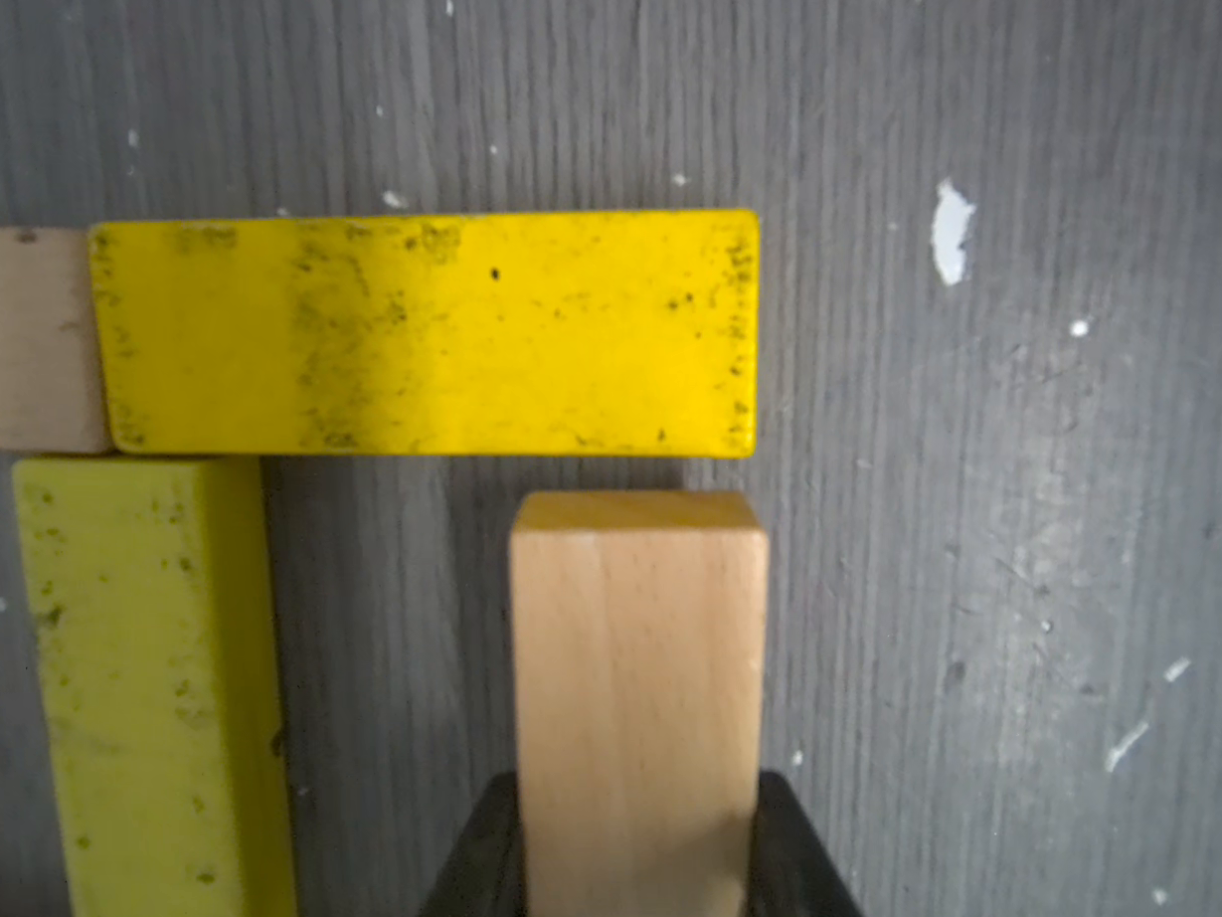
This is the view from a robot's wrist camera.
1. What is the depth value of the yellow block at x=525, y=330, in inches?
3.5
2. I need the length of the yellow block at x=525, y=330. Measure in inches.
3.5
